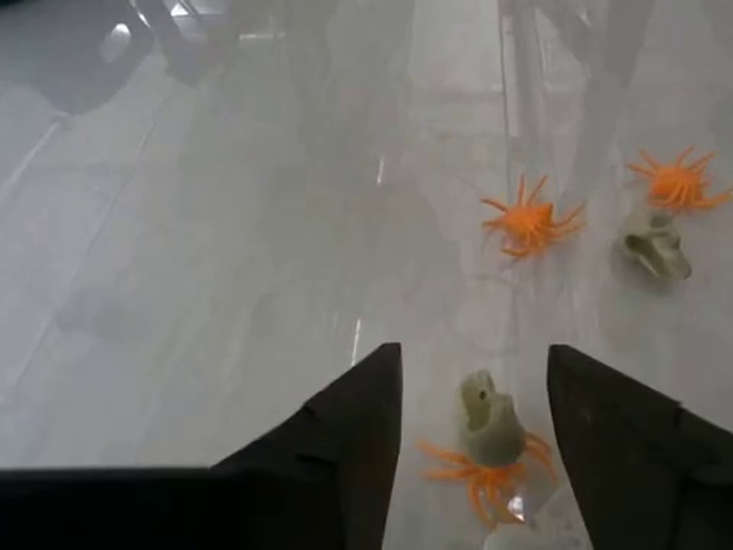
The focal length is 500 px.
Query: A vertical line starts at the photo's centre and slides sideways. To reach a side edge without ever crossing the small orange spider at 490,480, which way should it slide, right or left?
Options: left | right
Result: left
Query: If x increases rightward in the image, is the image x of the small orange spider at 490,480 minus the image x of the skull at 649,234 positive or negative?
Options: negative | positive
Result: negative
